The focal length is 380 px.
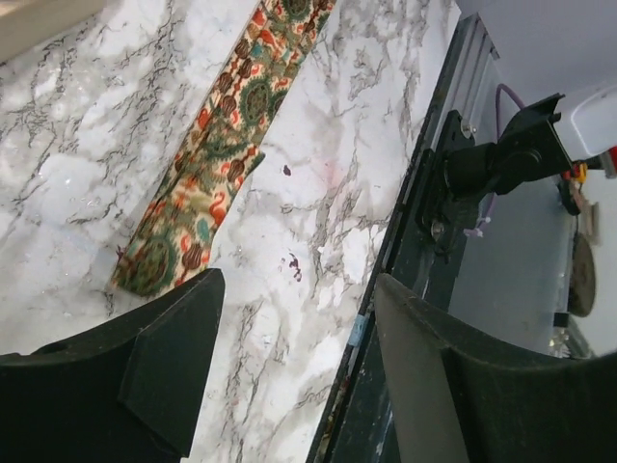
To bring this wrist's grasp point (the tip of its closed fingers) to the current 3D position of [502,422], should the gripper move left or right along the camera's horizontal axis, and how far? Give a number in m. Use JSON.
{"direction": "right", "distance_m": 0.035}

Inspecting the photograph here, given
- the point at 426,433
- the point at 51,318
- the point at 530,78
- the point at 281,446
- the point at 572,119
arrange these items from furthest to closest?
1. the point at 530,78
2. the point at 572,119
3. the point at 281,446
4. the point at 51,318
5. the point at 426,433

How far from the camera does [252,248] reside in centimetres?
29.4

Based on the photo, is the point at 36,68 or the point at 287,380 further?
the point at 287,380

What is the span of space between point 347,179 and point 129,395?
32.0cm

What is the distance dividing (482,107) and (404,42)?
8.43 inches

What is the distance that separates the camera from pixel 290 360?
1.017 ft

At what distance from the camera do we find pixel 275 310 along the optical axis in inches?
11.97

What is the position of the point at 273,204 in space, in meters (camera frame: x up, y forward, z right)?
(0.026, 0.311, -0.031)

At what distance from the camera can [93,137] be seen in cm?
22.4

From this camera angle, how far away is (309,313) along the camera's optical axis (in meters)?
0.329

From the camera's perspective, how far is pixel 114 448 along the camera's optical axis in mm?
75

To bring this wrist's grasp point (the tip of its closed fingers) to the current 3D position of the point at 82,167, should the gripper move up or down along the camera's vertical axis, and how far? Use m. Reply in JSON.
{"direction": "up", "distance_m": 0.059}

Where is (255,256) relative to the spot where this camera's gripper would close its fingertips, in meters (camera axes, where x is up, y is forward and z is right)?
(0.003, 0.147, -0.037)

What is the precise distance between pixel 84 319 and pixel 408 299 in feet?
0.625

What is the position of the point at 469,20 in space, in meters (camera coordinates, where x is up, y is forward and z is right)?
(0.352, 0.612, 0.259)

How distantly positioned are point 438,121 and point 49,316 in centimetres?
48.3

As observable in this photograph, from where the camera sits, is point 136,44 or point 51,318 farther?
point 136,44

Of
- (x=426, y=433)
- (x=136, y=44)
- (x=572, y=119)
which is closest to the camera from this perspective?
(x=426, y=433)

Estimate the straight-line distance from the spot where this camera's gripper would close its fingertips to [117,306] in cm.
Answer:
13.6

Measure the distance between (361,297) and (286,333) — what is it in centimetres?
9.7

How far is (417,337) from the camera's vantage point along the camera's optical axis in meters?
0.087

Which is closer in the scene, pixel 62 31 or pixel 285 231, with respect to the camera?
pixel 62 31

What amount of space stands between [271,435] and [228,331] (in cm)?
9.2

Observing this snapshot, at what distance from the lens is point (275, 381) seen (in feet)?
0.978

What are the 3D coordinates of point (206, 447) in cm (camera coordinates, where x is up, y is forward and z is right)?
(-14.4, 25.6, -7.1)

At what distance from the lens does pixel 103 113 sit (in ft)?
0.751
